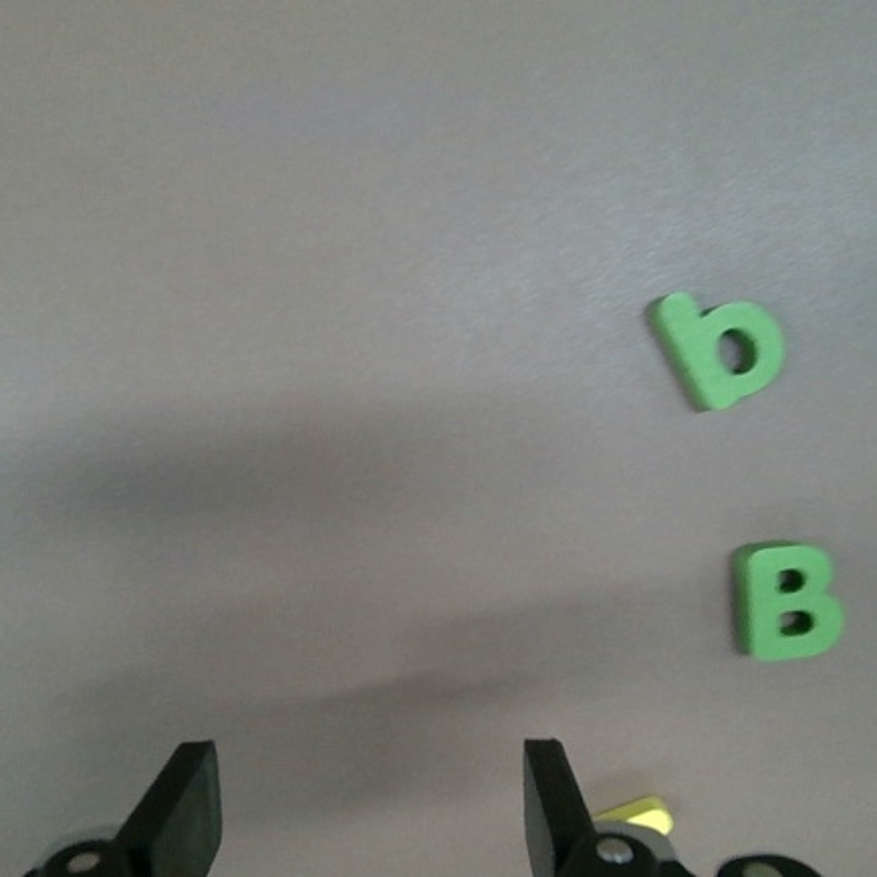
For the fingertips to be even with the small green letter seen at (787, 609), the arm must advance 1.7 inches.
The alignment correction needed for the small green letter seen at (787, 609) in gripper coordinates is 4.3 inches to the right and 0.9 inches up.
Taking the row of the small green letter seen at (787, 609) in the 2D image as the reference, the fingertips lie below it.
